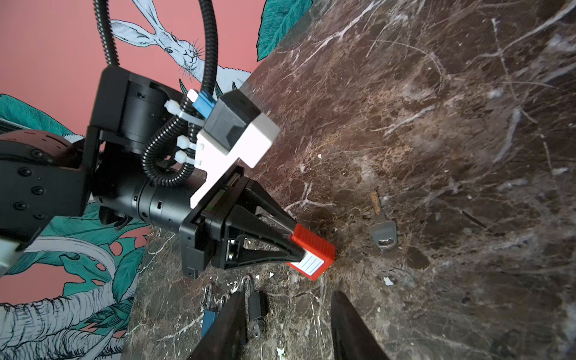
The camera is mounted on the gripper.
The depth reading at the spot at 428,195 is 17.5 cm.
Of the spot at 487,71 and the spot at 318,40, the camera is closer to the spot at 487,71.
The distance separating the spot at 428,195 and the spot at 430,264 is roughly 5.3 cm.
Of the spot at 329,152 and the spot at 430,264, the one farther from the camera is the spot at 329,152.
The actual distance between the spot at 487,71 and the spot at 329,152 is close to 15.5 cm.
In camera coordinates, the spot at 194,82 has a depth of 56.0 cm.
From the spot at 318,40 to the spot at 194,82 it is 37.4 cm.
